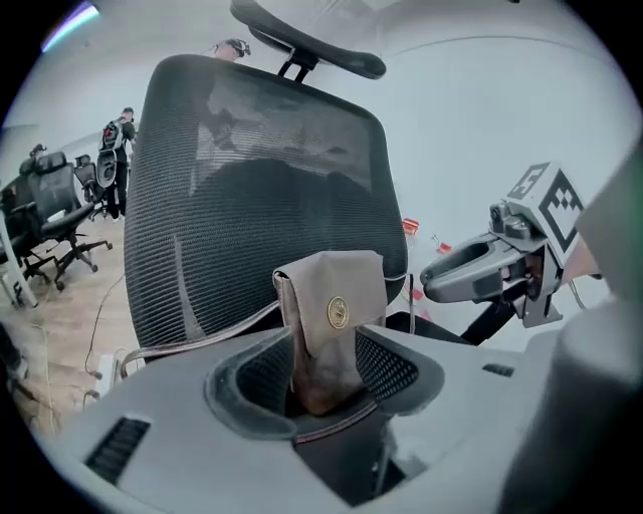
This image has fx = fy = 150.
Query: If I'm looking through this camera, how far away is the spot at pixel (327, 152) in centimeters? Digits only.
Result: 23.1
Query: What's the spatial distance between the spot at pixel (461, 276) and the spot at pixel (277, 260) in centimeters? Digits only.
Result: 18.6
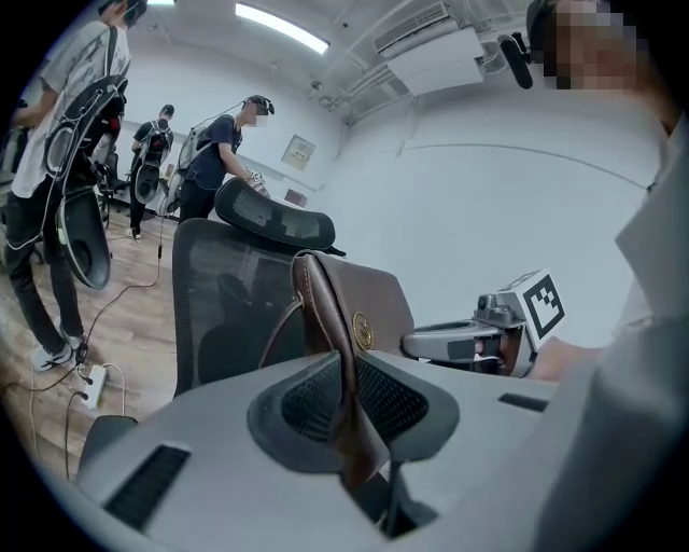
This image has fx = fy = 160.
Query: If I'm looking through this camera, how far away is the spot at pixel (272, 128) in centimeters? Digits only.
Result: 205.8
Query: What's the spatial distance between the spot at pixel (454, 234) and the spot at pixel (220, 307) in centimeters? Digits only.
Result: 128.7
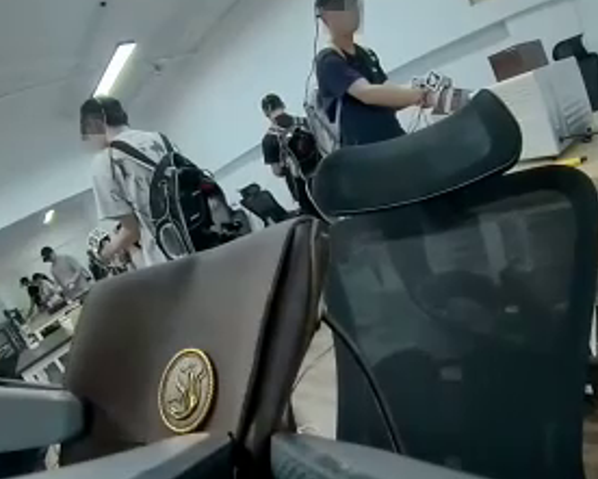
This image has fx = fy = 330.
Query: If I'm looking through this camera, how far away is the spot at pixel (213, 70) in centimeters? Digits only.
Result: 389.2
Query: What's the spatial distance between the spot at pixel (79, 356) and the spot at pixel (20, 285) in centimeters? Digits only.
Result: 512.0
